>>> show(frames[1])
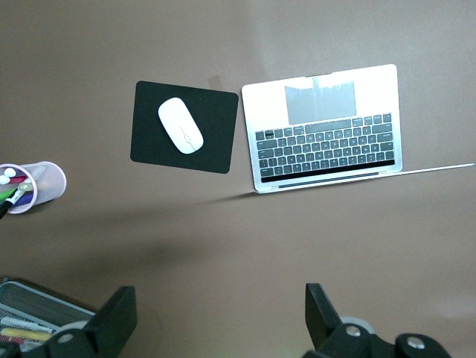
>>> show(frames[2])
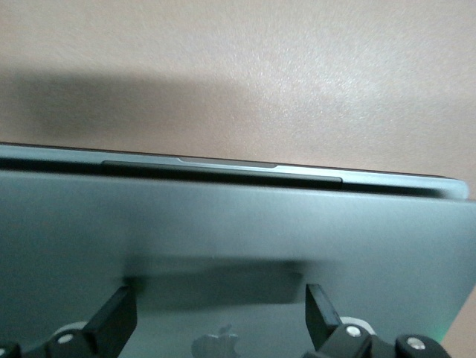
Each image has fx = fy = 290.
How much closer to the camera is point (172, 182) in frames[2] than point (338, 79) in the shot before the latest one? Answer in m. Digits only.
0.421
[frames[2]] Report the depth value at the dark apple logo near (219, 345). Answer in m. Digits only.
0.172
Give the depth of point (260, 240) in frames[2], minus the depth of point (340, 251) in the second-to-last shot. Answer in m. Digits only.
-0.462
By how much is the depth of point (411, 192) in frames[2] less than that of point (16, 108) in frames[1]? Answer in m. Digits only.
0.404
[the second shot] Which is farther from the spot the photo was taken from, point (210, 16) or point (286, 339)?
point (286, 339)
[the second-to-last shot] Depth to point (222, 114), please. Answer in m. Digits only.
0.576
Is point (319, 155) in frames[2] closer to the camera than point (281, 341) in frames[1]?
Yep
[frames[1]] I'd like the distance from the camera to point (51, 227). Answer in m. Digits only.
0.617
